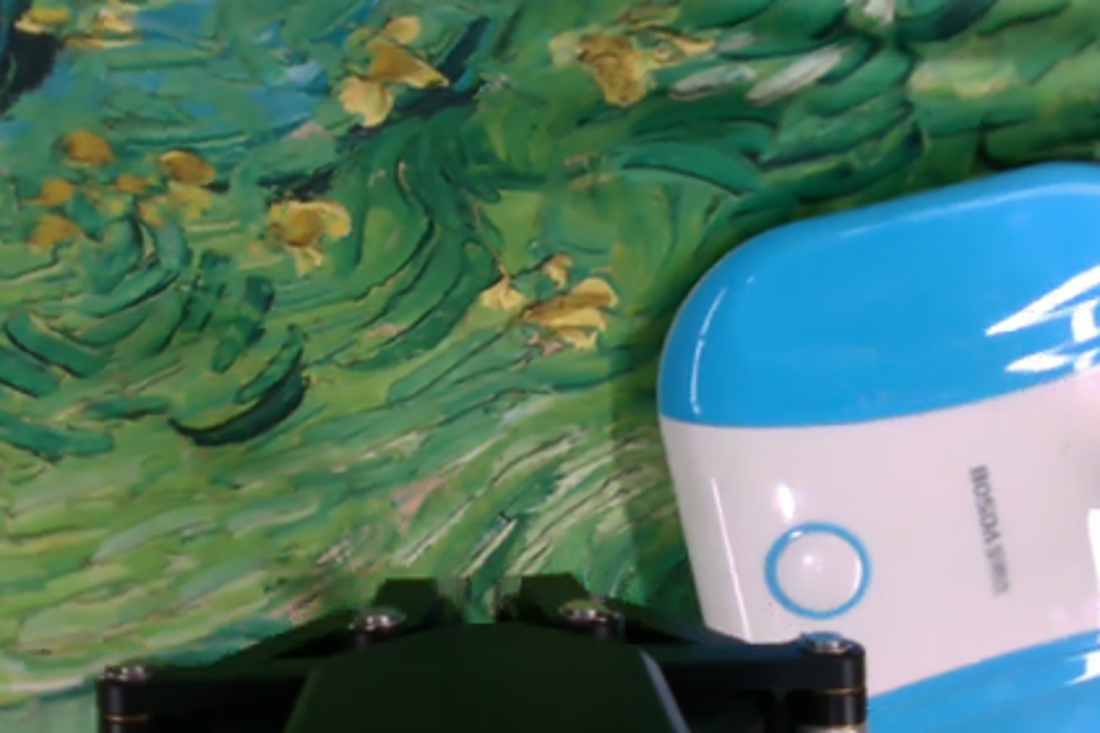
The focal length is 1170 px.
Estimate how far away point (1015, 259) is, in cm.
31.2
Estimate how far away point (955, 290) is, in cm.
31.1
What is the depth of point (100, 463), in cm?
32.3
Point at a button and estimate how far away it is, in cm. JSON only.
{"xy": [819, 556], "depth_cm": 31.2}
